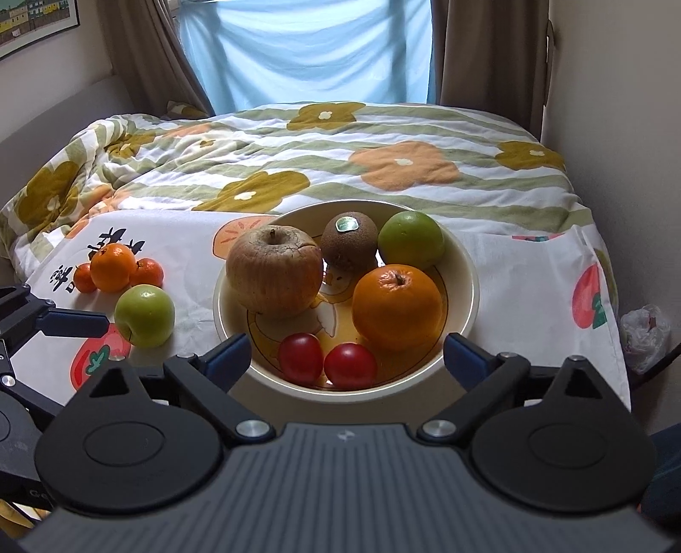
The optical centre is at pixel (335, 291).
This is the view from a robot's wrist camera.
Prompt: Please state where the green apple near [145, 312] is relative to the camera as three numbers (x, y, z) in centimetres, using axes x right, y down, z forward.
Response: -15.6, 3.9, 21.2

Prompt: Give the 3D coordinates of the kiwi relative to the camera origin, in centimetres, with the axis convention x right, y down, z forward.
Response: 0.4, -1.1, 25.4

